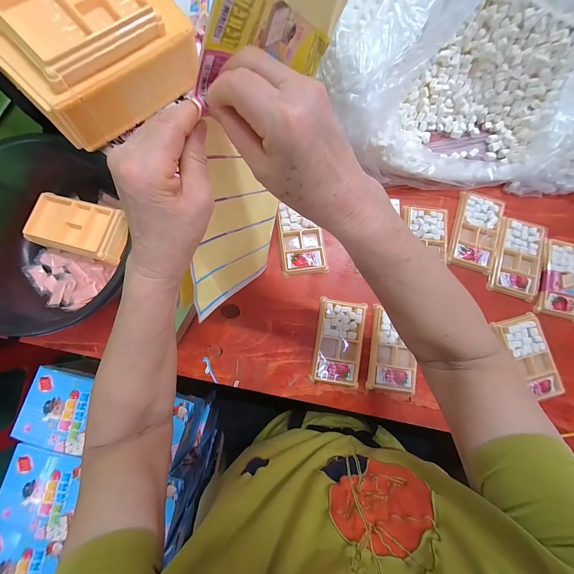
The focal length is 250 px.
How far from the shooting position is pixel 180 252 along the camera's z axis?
203 mm

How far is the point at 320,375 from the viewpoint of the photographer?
40.1cm

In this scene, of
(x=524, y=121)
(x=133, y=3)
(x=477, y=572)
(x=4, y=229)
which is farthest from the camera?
(x=524, y=121)

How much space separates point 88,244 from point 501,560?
543 mm

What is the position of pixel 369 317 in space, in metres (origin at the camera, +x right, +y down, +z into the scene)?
(0.139, 0.052, 0.421)

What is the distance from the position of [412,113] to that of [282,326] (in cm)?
44.0

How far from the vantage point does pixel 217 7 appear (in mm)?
145

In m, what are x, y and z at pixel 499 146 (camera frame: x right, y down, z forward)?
(0.392, -0.258, 0.460)

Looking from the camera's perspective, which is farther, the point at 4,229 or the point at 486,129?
the point at 486,129

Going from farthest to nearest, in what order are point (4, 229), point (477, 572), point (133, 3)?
point (4, 229) → point (133, 3) → point (477, 572)

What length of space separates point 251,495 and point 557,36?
779 millimetres

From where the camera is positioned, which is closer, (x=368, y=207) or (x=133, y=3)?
(x=368, y=207)

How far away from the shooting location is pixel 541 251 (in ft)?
1.452

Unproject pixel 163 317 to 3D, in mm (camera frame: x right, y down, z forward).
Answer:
(-114, 28, 230)

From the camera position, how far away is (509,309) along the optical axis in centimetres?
44.2

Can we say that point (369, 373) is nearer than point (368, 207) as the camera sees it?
No

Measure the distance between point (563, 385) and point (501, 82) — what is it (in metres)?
0.527

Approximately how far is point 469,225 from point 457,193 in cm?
6.8

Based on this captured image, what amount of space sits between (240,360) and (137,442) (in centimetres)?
17.7

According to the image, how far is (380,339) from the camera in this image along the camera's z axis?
1.349 ft

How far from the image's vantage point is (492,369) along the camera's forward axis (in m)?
0.227

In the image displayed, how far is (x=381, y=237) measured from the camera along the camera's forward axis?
0.200 metres

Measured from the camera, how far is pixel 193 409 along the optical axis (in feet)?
1.774
